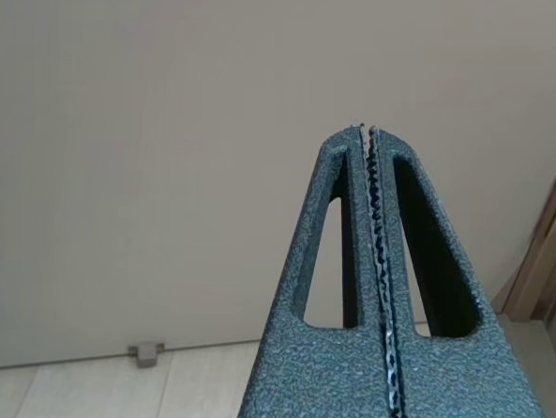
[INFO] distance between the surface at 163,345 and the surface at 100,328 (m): 0.098
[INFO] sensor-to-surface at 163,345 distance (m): 0.907
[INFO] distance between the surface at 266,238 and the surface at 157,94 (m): 0.255
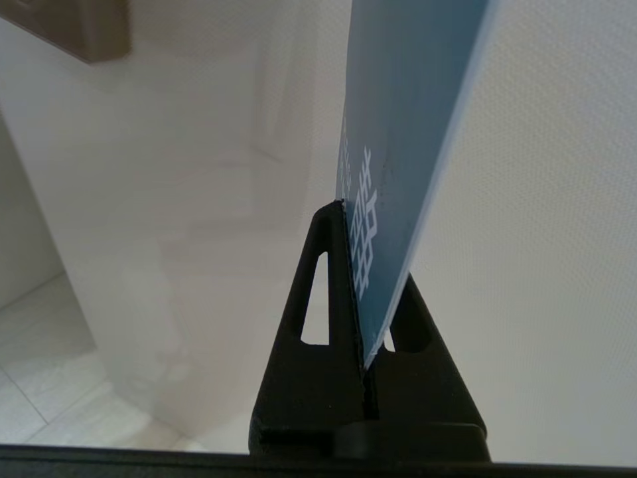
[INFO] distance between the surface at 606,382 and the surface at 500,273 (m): 0.073
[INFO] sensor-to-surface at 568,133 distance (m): 0.123
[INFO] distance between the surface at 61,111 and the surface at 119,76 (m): 0.064
